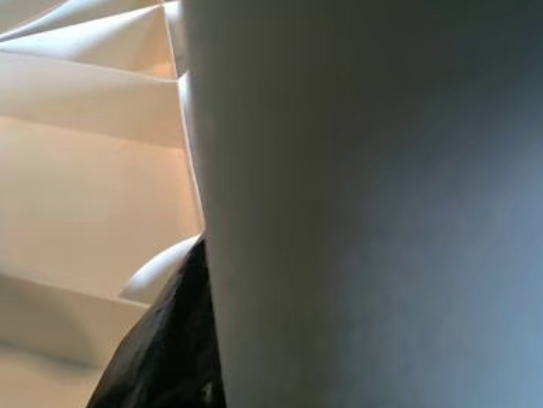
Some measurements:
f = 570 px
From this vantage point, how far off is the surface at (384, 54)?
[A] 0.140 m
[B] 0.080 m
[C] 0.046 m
[C] 0.046 m

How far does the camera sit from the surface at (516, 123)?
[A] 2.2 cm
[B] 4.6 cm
[B] 4.6 cm

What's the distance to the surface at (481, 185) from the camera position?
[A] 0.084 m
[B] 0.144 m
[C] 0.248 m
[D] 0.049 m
[D] 0.049 m

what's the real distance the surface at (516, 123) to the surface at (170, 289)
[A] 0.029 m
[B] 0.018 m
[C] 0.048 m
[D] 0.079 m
[C] 0.048 m

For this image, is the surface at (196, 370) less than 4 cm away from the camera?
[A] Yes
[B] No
[B] No

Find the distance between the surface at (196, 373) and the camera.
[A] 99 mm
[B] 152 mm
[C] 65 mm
[C] 65 mm

